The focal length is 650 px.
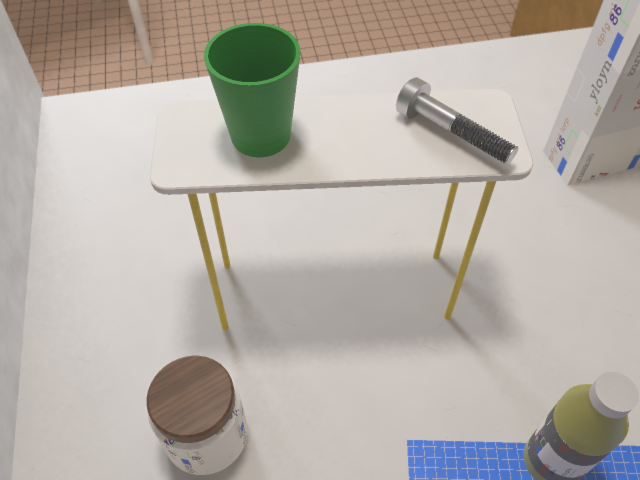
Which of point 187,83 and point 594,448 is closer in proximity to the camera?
point 594,448

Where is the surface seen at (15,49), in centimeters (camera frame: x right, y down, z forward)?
(-37.0, -23.1, 79.1)

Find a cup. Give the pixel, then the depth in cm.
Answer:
[260,102], 43.8 cm

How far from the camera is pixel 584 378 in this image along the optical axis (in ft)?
2.091

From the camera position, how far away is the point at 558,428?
1.662 feet

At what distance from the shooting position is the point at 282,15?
2112 millimetres

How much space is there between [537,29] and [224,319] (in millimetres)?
1569

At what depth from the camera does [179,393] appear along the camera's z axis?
52.7 centimetres

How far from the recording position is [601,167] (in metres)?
0.772

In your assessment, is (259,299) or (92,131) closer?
(259,299)

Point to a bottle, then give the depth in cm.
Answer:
(581, 428), 48.4 cm

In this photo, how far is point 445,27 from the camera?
2075 millimetres

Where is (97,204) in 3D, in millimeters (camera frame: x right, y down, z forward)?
(-261, -42, 765)

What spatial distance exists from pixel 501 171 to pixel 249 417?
32.5 centimetres

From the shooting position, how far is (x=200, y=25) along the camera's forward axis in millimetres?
2081

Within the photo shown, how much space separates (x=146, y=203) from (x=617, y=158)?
557mm

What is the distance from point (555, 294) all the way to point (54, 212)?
571mm

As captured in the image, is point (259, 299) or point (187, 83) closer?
point (259, 299)

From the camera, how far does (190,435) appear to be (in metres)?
0.508
